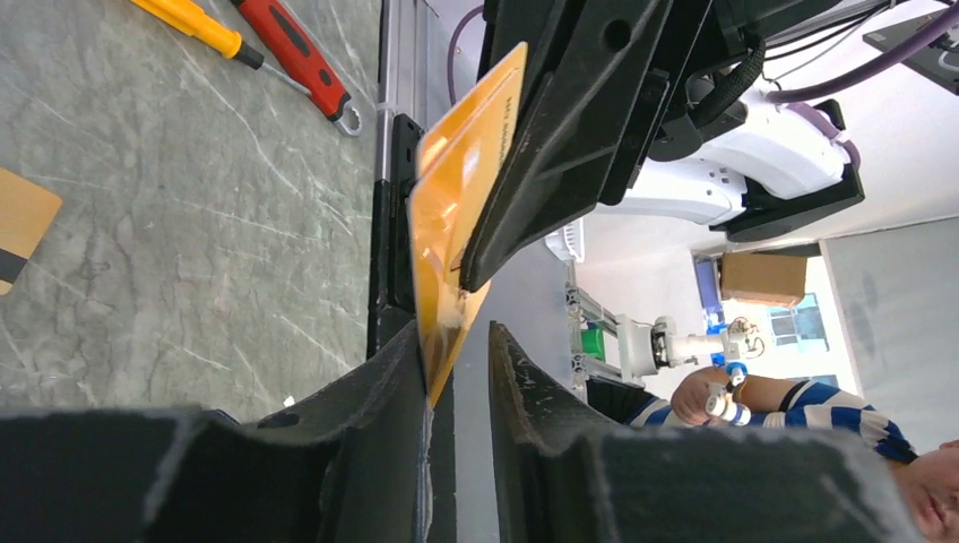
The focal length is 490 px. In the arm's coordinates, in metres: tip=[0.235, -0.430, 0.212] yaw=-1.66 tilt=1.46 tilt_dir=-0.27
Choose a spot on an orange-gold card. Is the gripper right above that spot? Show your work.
Orange-gold card: at (464, 147)
Spot straight below the gripper: (129, 399)
Gap right in the image ≈ -0.052 m (measured parallel to the ground, though from here the point appears right of the landing spot)
Gap up in the image ≈ 0.017 m
Image right, in the arm's axes = (cos(yaw), sin(yaw)) = (cos(-1.66), sin(-1.66)) = (-0.089, -0.996)
Image up, in the arm's axes = (-sin(yaw), cos(yaw)) = (0.996, -0.089)
Move = gap right × image right + gap up × image up = -0.052 × (-0.089, -0.996) + 0.017 × (0.996, -0.089) = (0.022, 0.050) m
Goal = tip + move = (0.235, -0.430) + (0.022, 0.050) = (0.257, -0.380) m
Distance to move = √(0.022² + 0.050²) = 0.055 m
Lined up (within 0.02 m)? 0.055 ≥ 0.02, so no
